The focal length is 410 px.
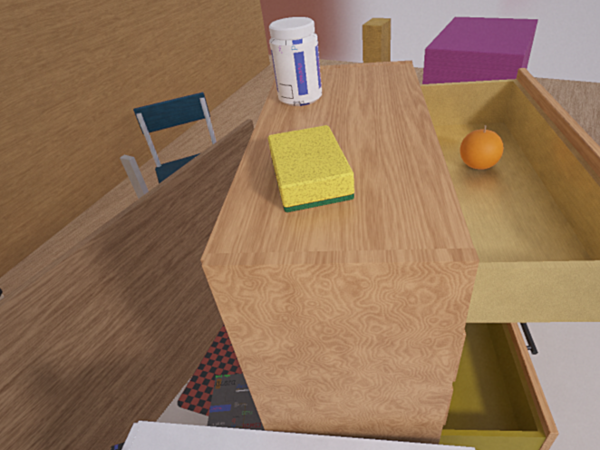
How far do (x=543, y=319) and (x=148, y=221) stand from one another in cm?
99.1

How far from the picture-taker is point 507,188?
1.866 ft

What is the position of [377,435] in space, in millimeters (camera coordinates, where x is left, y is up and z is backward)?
(-103, -278, -539)

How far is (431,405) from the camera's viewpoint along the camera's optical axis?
1.569ft

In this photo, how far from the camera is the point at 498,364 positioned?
28.52 inches

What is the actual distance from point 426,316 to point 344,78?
439 mm

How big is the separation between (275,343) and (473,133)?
418 millimetres

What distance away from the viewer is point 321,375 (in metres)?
0.456

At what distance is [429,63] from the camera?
2214mm

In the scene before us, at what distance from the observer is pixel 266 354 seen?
43.9 centimetres

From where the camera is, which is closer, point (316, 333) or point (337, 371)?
point (316, 333)

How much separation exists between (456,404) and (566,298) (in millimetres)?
387

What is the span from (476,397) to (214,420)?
1.657ft

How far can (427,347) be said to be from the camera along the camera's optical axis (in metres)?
0.405

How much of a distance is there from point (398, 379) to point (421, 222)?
19.1cm

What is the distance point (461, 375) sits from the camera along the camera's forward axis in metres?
0.720

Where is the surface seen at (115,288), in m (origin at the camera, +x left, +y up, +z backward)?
(0.478, -0.163, -1.094)

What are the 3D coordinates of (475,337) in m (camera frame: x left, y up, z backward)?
(-0.341, -0.217, -0.774)

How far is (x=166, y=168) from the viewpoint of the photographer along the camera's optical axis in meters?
2.653
